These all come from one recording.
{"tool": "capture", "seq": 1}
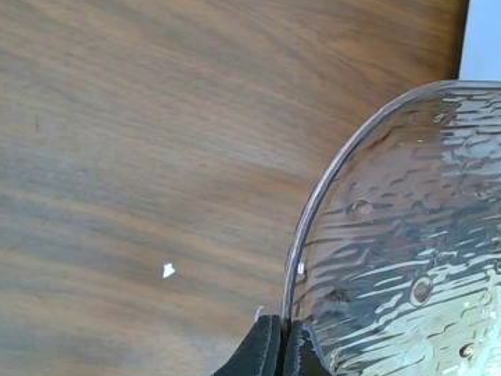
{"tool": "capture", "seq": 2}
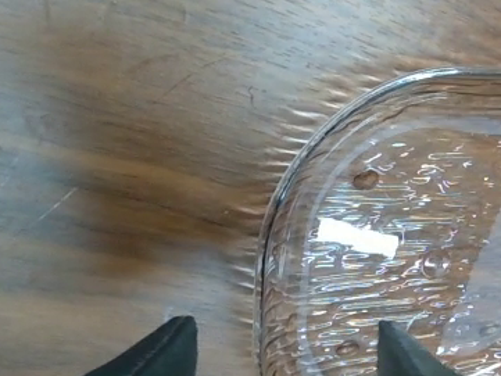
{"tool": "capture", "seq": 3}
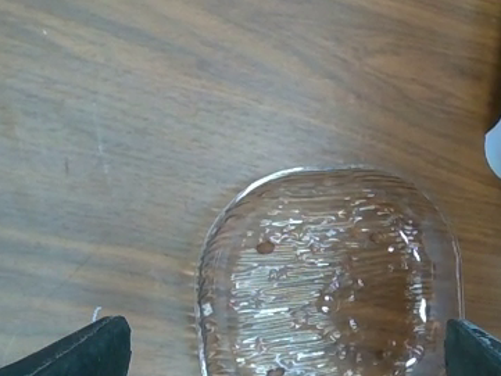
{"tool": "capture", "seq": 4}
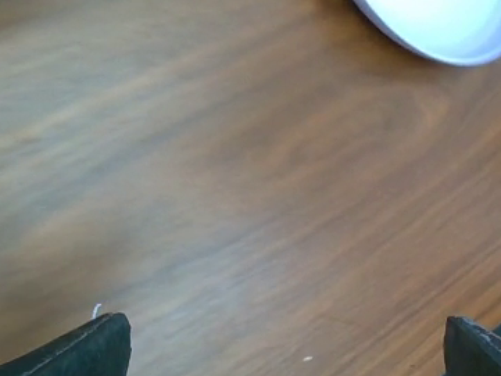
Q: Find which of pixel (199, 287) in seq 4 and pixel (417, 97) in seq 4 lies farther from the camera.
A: pixel (417, 97) in seq 4
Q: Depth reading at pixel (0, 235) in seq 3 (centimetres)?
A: 25.2
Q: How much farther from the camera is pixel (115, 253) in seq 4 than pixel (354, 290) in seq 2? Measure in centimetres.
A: 7.2
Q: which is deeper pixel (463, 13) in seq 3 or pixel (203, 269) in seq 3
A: pixel (463, 13) in seq 3
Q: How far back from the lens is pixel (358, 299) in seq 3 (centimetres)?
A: 28.8
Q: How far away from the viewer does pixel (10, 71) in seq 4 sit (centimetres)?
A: 24.9
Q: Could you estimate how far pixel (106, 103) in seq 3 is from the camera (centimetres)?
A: 26.5
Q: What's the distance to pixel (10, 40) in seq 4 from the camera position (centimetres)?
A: 25.0
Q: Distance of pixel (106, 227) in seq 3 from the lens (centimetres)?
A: 26.2
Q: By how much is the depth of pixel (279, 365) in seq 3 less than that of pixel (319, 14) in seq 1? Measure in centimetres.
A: 4.3
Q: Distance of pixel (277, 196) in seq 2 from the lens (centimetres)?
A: 17.1
